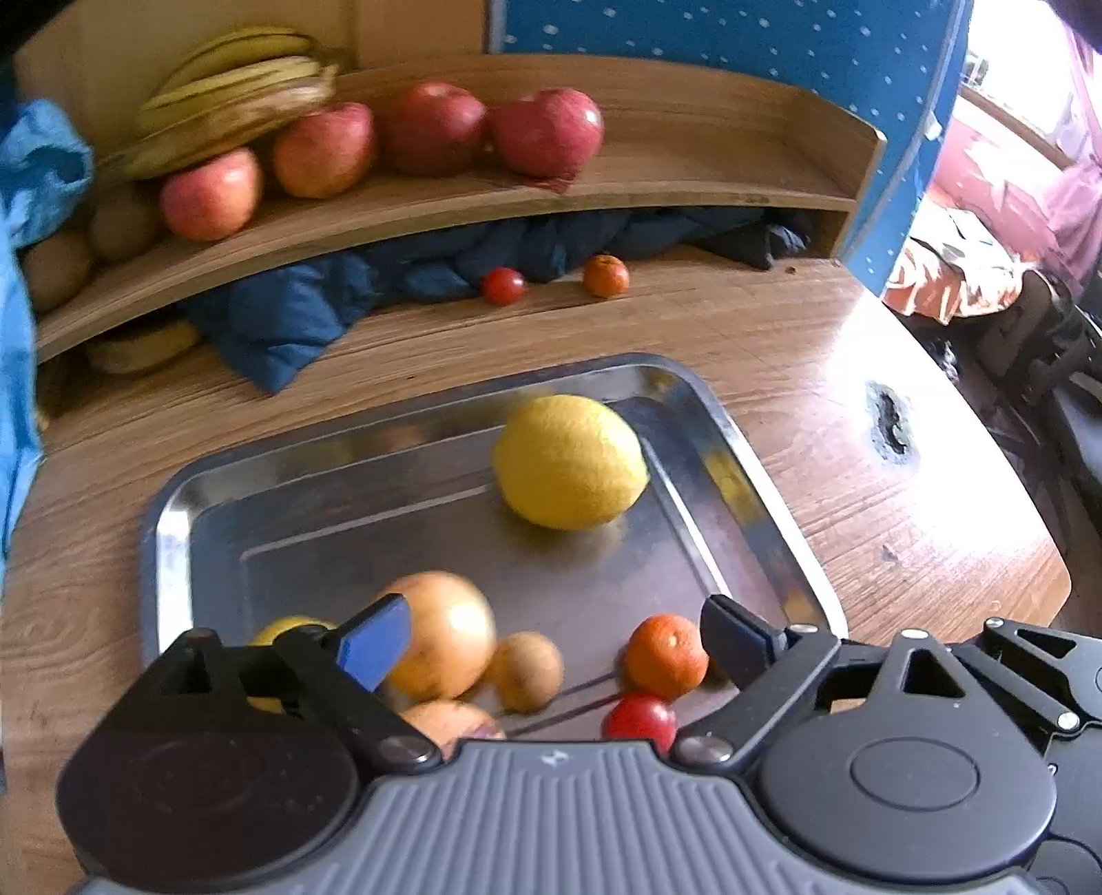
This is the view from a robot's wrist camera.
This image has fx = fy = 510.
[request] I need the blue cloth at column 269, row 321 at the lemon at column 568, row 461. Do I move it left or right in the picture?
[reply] right
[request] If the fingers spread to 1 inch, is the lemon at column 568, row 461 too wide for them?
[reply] Yes.
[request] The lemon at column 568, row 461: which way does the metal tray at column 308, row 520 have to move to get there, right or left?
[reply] right
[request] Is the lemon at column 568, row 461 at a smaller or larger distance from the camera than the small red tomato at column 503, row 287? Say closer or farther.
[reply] closer
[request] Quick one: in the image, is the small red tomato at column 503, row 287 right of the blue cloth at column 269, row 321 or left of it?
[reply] right
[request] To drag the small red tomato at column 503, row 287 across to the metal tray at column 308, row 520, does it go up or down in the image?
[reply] down
